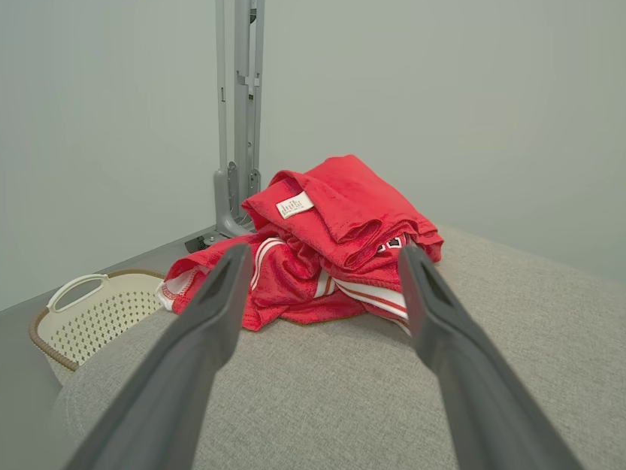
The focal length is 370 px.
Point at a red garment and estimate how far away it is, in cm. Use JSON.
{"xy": [329, 240], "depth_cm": 30.2}
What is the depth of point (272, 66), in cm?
96.0
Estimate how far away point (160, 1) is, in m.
0.744
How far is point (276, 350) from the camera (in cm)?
30.1
